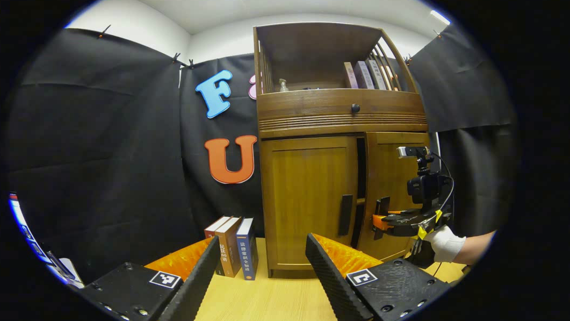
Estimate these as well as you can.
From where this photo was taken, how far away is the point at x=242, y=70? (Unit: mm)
About 913 millimetres

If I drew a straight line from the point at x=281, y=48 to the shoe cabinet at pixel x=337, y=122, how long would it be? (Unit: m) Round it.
About 0.51 metres

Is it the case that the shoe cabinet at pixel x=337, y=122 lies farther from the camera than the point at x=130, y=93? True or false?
False

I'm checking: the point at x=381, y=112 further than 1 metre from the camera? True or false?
False

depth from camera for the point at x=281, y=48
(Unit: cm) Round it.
About 62 centimetres

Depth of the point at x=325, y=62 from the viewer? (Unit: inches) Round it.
About 29 inches

